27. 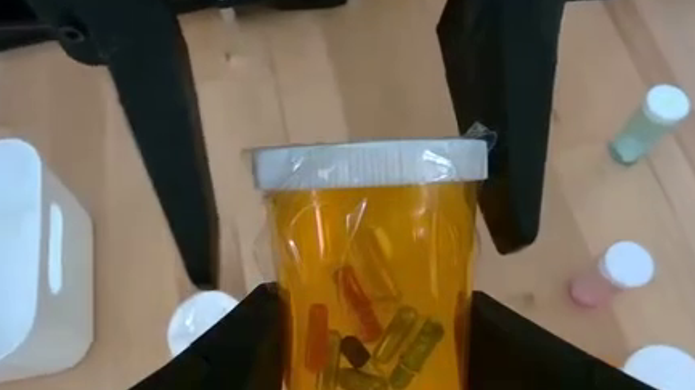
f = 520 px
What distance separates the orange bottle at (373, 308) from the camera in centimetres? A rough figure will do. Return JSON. {"value_cm": 9}
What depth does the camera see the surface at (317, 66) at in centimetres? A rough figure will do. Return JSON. {"value_cm": 43}
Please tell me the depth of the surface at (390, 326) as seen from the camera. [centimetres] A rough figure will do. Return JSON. {"value_cm": 9}
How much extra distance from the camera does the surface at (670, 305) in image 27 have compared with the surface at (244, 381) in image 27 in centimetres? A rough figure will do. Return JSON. {"value_cm": 27}
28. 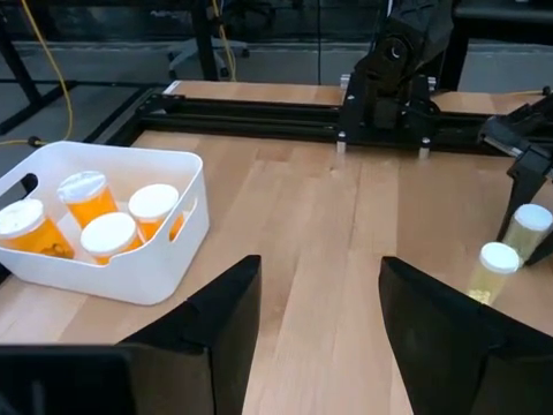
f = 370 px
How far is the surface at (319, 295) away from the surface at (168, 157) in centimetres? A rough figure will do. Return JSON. {"value_cm": 20}
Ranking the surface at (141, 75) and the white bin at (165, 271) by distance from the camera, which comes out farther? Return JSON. {"value": "surface at (141, 75)"}
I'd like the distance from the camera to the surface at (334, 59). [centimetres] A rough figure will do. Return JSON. {"value_cm": 291}
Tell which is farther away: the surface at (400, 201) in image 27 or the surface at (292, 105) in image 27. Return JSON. {"value": "surface at (292, 105) in image 27"}
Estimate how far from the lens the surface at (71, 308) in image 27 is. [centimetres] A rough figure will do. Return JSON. {"value_cm": 31}
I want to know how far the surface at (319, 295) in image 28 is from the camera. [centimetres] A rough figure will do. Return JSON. {"value_cm": 34}
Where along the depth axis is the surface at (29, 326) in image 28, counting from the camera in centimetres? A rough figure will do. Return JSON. {"value_cm": 34}
